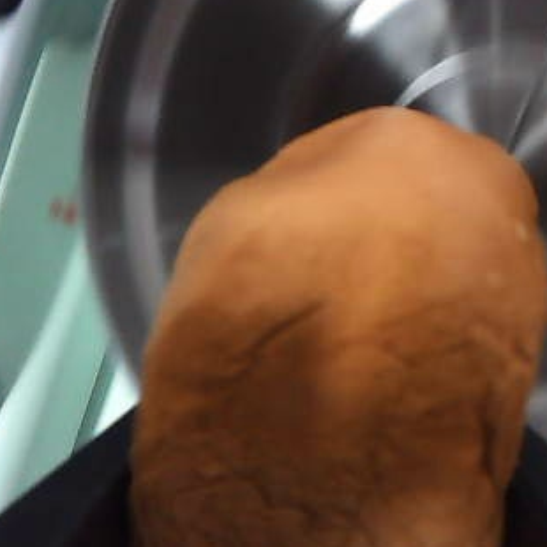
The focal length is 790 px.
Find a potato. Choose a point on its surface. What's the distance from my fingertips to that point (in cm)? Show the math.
Where the fingertips would meet: at (309, 419), depth ≈ 12.3 cm
Potato: at (343, 408), depth ≈ 8.3 cm
Forward = object depth - fingertip depth = 8.3 - 12.3 = -4.0 cm
Right of the fingertips ≈ 0.3 cm
Down from the fingertips ≈ -1.1 cm
Straight-line distance = √(forward² + right² + down²) = √((-4.0)² + 0.3² + (-1.1)²) = 4.2 cm
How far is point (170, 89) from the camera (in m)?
0.157
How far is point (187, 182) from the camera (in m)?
0.165
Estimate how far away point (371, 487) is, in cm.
8.3
